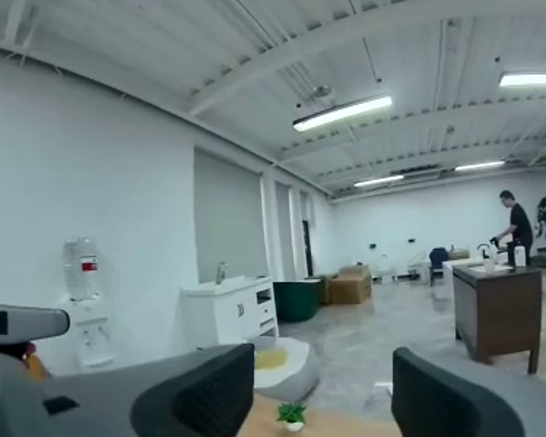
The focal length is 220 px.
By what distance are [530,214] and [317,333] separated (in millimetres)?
5224

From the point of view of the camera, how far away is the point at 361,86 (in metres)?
2.338

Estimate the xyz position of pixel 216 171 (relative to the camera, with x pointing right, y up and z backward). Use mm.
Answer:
(-818, 673, -3256)

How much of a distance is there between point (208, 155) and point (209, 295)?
6.489 feet

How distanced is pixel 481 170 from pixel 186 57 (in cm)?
545.0

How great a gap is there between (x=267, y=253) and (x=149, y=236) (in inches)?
83.49

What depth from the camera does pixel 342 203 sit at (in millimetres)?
4862

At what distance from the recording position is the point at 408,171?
13.594ft

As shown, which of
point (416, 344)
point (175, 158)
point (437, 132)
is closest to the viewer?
point (416, 344)

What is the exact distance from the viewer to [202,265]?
270.5 centimetres

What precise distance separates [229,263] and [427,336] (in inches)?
104.41

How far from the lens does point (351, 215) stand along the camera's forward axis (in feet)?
15.713

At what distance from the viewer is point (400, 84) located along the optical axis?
2194mm

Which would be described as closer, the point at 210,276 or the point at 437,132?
the point at 210,276

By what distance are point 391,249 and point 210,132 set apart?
13.522 feet

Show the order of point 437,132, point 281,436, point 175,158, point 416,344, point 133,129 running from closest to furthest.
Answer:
point 281,436, point 416,344, point 133,129, point 175,158, point 437,132

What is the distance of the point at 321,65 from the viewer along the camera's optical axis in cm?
206.2

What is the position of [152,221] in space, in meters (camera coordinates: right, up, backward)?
(-1.217, -0.014, -2.203)

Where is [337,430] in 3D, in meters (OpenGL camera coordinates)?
(0.170, -0.681, -0.507)

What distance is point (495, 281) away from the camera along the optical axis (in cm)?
89.5

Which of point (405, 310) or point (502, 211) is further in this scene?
point (502, 211)

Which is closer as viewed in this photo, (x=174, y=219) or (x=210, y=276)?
(x=174, y=219)

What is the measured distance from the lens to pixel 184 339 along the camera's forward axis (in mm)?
2135
